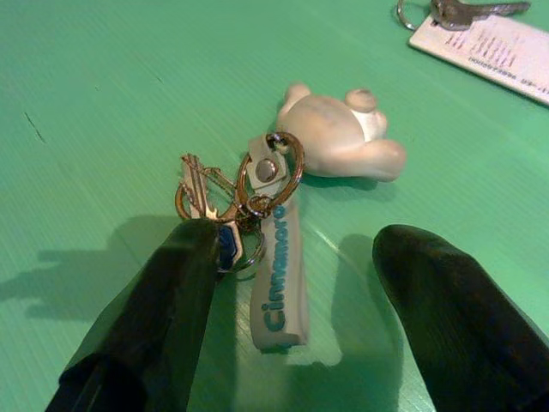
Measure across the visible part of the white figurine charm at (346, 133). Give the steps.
Real size ≈ 4.1 cm
Endpoints: (275, 126), (385, 137)
Size in the image = √((385 − 275)² + (137 − 126)²) = 111 px
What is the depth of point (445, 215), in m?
0.128
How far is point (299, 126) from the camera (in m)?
0.122
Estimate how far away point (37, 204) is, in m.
0.128
